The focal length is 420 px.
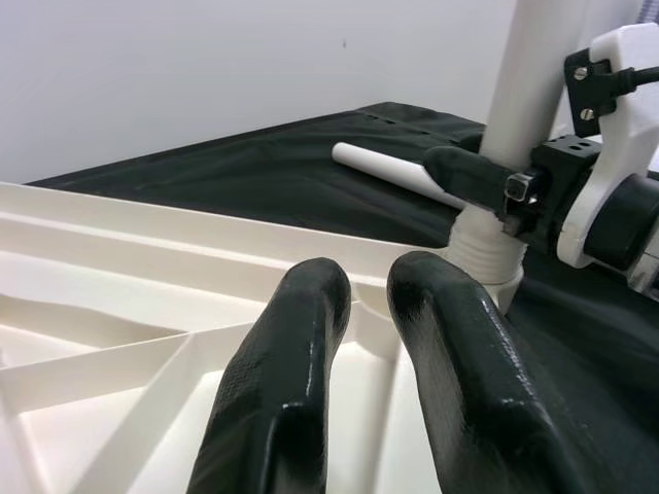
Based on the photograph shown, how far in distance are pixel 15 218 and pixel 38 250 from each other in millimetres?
26

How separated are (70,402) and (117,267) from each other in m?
0.111

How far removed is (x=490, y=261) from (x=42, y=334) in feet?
0.875

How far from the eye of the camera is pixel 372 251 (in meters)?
0.264

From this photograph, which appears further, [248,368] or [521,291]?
[521,291]

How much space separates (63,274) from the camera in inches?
11.19

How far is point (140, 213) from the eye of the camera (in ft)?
0.949

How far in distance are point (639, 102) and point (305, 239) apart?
7.25 inches

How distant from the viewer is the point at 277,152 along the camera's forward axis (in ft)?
1.736

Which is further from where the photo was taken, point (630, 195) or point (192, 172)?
point (192, 172)

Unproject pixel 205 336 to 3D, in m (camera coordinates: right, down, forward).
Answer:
(-0.066, 0.047, 0.216)

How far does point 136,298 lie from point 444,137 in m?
0.489

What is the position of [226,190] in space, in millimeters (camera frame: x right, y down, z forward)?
(-109, -56, 428)

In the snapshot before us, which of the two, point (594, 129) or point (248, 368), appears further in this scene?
point (594, 129)

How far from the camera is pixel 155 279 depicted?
0.929ft

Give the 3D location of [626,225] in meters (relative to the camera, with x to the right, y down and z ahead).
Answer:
(0.128, -0.009, 0.181)

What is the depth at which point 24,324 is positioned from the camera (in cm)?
24.1

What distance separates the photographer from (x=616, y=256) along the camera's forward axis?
0.185m

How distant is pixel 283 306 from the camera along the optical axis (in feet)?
0.233

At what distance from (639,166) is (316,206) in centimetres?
26.7

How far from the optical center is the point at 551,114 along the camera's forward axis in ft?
0.676

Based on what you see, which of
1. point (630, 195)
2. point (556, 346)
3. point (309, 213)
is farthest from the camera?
point (309, 213)

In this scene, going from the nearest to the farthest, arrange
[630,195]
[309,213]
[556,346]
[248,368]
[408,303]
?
1. [248,368]
2. [408,303]
3. [630,195]
4. [556,346]
5. [309,213]
